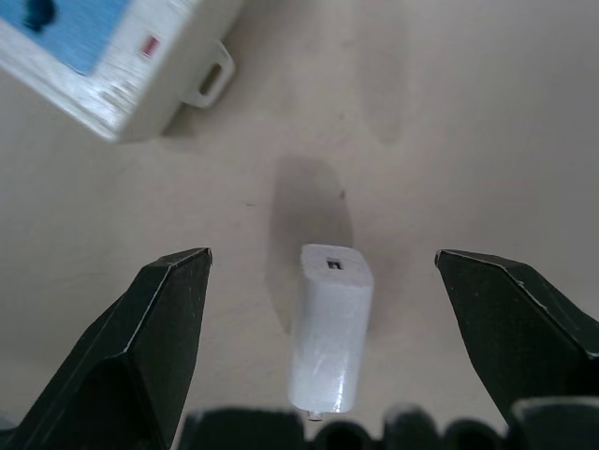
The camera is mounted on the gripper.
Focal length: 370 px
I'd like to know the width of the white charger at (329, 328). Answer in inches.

Maybe 1.0 inches.

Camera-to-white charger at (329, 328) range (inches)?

The depth is 4.9 inches.

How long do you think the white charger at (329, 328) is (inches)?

2.5 inches, roughly.

